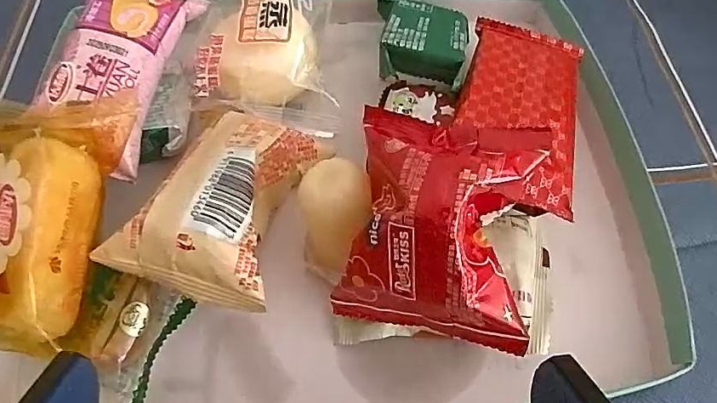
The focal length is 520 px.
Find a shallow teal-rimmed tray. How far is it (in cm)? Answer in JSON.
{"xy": [237, 376], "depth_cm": 19.8}
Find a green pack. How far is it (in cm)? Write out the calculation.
Position in the image: (426, 38)
Edge pixels: (381, 37), (466, 49)
Span in the image = sqrt((466 - 381)^2 + (49 - 37)^2) = 86 px
Actual span ≈ 4.0 cm
Distance from the camera = focal length * actual span / span in the image = 520 * 4.0 / 86 = 24.2 cm
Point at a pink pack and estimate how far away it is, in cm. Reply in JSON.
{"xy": [119, 42], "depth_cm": 20.8}
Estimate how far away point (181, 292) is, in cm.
18.1
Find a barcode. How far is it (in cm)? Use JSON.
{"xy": [223, 207], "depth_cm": 17.9}
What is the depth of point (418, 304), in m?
0.17
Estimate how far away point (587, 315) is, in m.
0.20
